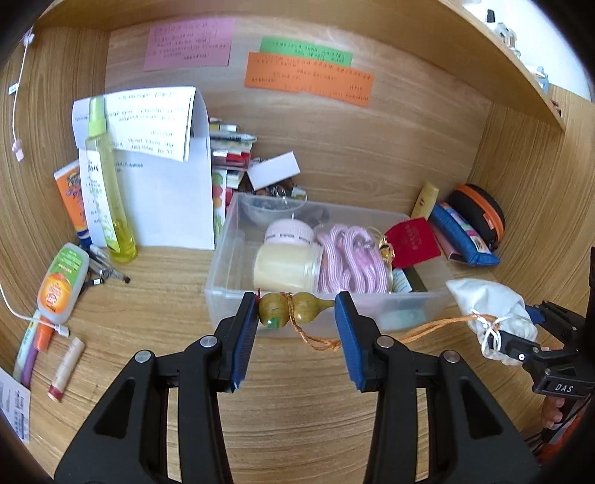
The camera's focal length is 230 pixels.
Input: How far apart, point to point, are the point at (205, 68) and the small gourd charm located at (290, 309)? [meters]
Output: 0.361
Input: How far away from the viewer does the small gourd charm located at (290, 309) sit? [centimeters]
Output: 11.7
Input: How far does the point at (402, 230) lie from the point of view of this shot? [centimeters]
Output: 29.5
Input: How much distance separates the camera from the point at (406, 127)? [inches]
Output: 14.2
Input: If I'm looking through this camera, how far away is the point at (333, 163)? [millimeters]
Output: 392
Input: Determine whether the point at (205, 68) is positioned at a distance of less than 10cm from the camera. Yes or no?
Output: No
